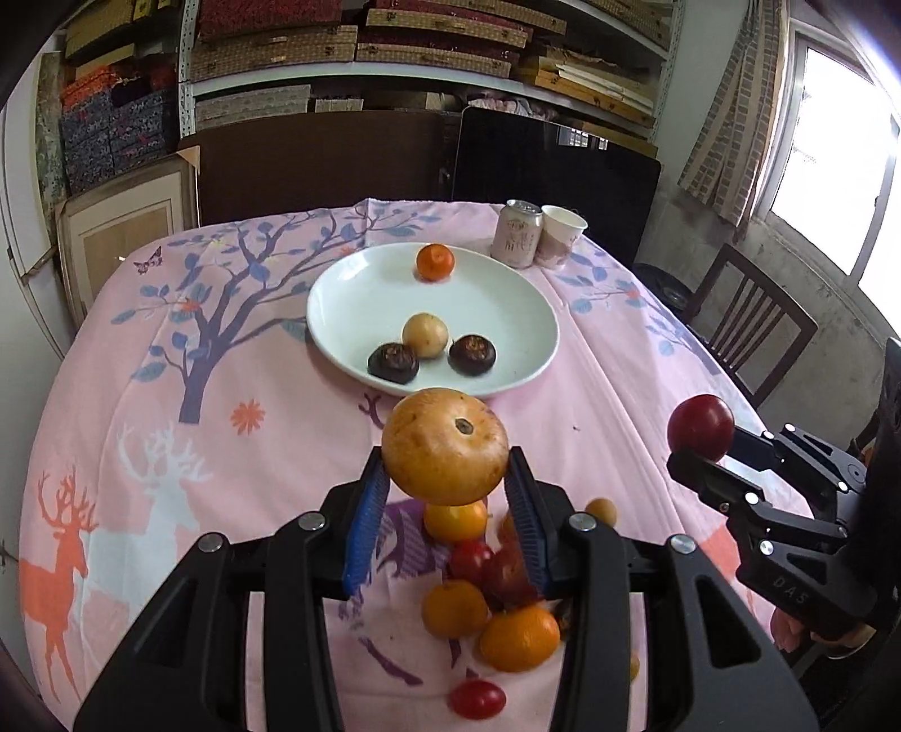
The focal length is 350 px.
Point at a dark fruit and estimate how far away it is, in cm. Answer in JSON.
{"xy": [473, 354], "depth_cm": 30.7}
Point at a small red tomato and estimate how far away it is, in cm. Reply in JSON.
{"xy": [702, 423], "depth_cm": 13.1}
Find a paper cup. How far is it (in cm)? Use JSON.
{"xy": [564, 227], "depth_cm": 44.3}
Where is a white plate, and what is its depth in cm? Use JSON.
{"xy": [361, 303], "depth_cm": 36.6}
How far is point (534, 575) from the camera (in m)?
0.066
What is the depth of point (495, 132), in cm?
93.5
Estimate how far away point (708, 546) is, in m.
0.217
